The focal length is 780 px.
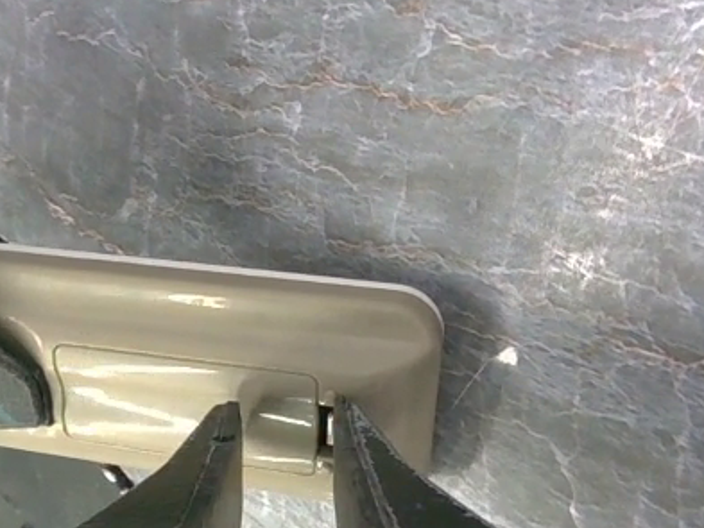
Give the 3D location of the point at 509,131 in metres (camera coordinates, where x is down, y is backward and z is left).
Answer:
(-0.025, -0.150, -0.029)

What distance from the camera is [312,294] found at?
15.1 cm

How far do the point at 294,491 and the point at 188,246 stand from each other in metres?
0.085

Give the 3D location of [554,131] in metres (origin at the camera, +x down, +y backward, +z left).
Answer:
(-0.023, -0.145, -0.036)

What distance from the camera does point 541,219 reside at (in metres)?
0.148

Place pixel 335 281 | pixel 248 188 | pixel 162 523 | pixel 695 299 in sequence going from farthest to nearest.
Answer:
pixel 248 188
pixel 335 281
pixel 695 299
pixel 162 523

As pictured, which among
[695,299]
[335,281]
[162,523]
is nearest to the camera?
[162,523]

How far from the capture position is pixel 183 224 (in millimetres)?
215

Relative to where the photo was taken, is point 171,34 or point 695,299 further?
point 171,34

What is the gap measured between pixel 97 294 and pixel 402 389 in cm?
6.4

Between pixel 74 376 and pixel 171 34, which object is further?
pixel 171 34

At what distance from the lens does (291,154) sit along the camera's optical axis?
185 mm

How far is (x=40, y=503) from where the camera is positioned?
0.286 metres

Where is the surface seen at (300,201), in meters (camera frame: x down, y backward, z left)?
(-0.015, -0.186, 0.013)

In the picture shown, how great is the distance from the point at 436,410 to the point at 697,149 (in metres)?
0.068

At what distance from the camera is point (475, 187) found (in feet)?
0.511

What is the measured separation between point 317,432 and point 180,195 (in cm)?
9.2

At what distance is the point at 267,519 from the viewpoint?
20.9 centimetres

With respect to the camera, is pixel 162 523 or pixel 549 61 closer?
pixel 162 523

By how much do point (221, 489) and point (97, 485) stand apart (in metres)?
0.182

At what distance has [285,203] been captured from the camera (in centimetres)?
18.9

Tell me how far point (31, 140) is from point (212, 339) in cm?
14.8

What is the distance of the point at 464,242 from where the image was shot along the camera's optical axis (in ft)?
0.521
